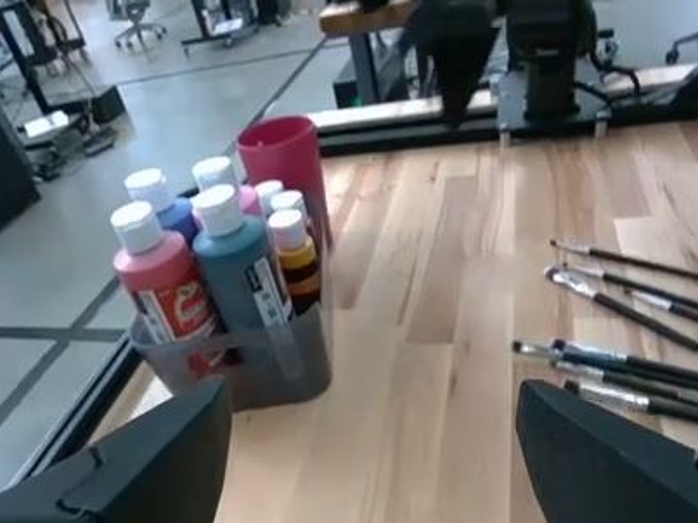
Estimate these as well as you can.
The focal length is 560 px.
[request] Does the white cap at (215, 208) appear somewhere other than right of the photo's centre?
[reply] yes
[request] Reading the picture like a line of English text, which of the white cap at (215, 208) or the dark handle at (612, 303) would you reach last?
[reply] the dark handle
